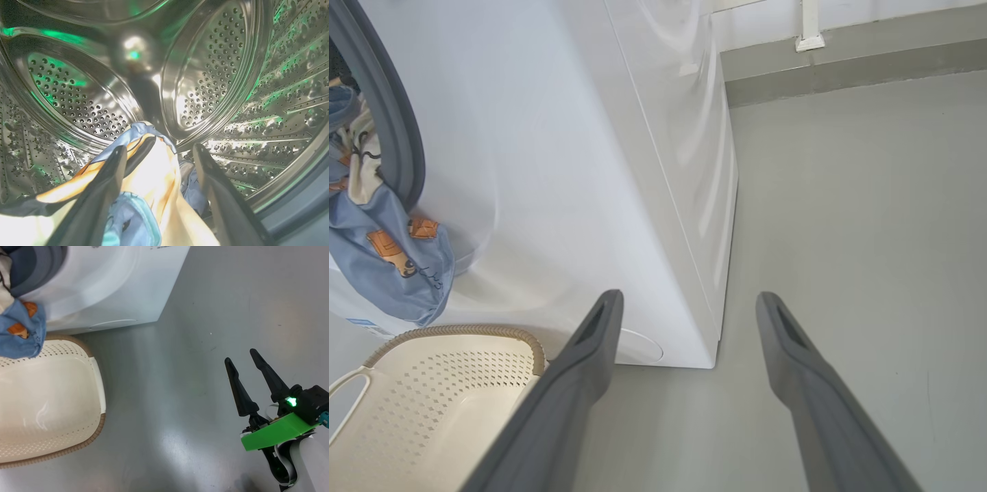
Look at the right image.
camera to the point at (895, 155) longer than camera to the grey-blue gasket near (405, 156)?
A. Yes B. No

A. Yes

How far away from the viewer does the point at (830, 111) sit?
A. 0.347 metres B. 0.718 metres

B. 0.718 metres

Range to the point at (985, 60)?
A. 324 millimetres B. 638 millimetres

B. 638 millimetres

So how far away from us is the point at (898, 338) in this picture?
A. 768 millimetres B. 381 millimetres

B. 381 millimetres

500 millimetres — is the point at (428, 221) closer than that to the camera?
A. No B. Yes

B. Yes

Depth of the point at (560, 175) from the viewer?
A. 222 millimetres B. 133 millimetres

A. 222 millimetres

